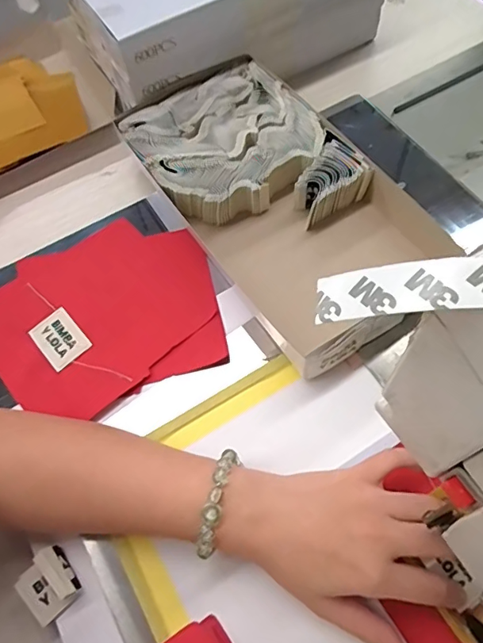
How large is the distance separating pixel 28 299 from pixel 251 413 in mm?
214

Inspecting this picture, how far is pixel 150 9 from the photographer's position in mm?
467

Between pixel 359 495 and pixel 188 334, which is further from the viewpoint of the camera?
pixel 188 334

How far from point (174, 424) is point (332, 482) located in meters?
0.125

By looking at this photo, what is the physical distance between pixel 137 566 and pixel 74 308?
21.1 centimetres

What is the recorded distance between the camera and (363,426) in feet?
1.166

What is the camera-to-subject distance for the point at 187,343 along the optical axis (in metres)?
0.400

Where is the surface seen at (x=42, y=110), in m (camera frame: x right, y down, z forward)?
(-0.229, -0.243, 0.565)

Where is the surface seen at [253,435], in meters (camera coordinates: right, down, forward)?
(0.009, 0.085, 0.366)

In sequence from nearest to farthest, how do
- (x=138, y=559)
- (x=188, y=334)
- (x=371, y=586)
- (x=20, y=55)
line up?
(x=371, y=586), (x=138, y=559), (x=188, y=334), (x=20, y=55)

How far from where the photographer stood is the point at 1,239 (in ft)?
1.602

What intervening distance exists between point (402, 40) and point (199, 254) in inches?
15.75

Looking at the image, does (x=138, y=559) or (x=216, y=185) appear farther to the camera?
(x=216, y=185)

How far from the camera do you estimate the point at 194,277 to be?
425 millimetres

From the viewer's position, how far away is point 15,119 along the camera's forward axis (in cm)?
55.6

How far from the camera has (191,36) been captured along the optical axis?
1.512ft

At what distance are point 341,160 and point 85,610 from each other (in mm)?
398

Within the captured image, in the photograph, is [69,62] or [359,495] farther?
[69,62]

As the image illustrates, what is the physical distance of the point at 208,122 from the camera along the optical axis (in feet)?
1.544

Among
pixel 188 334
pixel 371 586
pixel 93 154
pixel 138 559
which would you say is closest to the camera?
pixel 371 586

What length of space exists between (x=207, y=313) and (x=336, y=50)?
36.8 cm

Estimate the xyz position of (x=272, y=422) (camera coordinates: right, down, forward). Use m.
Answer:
(0.023, 0.076, 0.370)

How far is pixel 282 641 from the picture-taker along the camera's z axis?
1.006ft
